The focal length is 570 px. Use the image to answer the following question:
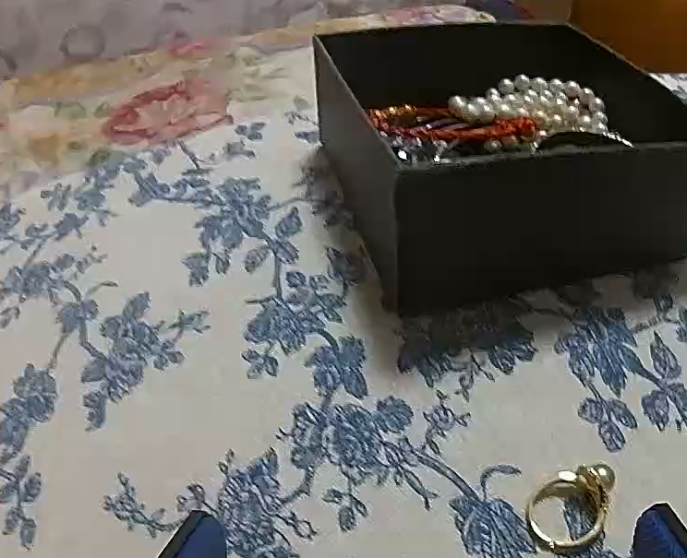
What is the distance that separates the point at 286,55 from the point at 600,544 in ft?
3.924

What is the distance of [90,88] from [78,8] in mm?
806

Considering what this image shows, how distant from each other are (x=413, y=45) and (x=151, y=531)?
0.221m

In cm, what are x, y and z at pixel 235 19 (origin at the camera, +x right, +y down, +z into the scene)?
(-41.1, -94.2, 188.7)

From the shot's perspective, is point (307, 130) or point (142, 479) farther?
point (307, 130)

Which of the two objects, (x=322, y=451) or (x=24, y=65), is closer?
(x=322, y=451)

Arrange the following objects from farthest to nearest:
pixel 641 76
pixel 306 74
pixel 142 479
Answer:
pixel 306 74 → pixel 641 76 → pixel 142 479

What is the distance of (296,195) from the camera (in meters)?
0.243

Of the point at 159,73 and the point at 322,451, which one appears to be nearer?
the point at 322,451

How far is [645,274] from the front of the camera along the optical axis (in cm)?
19.5

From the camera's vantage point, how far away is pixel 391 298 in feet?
0.596

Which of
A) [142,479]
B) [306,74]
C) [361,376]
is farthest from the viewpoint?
[306,74]

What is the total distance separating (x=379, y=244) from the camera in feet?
0.607

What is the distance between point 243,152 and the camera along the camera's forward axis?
274 mm

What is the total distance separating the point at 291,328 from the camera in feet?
0.607

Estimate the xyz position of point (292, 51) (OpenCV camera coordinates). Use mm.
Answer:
(-125, -505, 1187)

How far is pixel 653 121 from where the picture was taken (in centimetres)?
20.5

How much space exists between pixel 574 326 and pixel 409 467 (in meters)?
0.076

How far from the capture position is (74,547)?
13.2 centimetres

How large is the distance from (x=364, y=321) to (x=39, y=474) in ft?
0.382

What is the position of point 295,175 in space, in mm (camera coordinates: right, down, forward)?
(-22, -47, 254)

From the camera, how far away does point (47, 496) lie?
0.473ft

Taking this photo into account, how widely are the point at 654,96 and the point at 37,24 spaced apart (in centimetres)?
202.2
